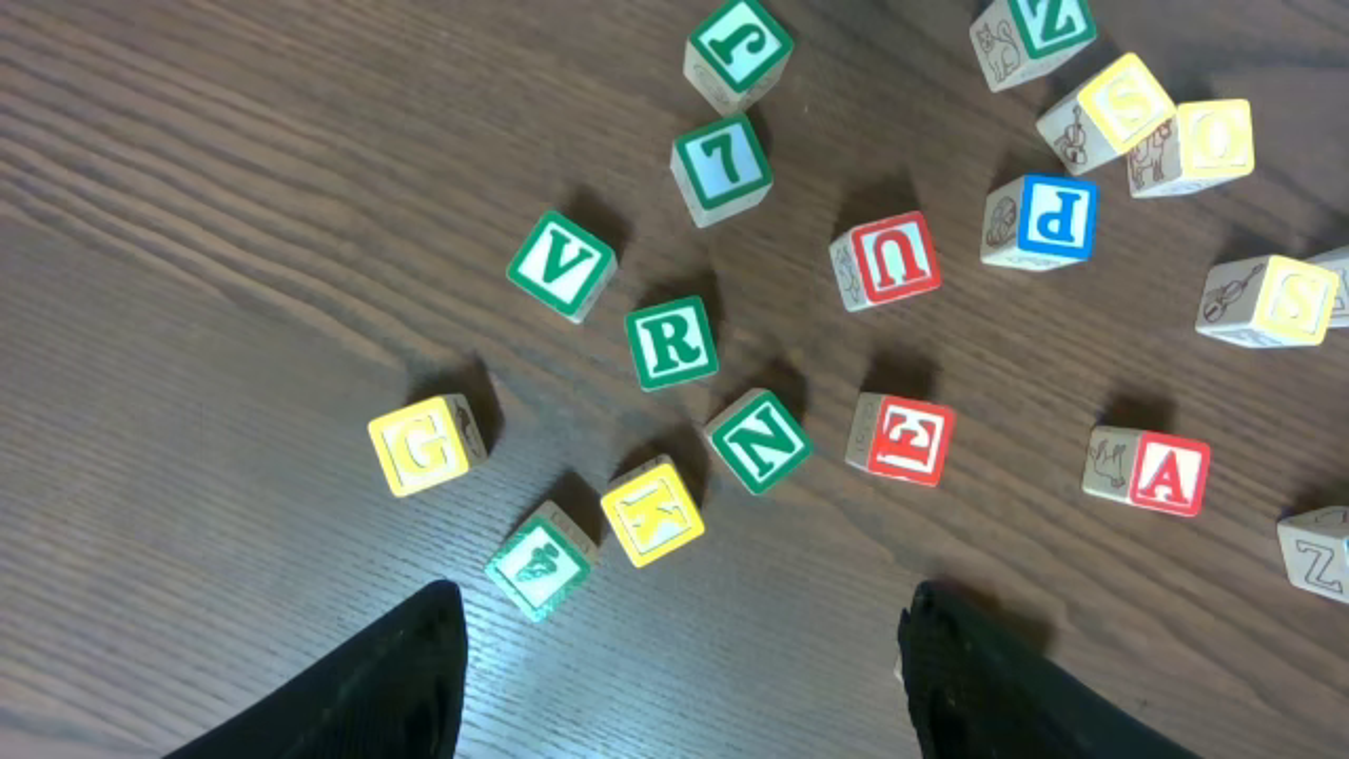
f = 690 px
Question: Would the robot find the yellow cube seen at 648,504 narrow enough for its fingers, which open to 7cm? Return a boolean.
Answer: True

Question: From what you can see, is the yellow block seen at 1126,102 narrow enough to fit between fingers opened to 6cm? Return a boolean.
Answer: True

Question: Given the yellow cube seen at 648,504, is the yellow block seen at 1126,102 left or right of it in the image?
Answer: right

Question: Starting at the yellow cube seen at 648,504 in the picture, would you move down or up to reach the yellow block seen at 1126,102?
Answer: up

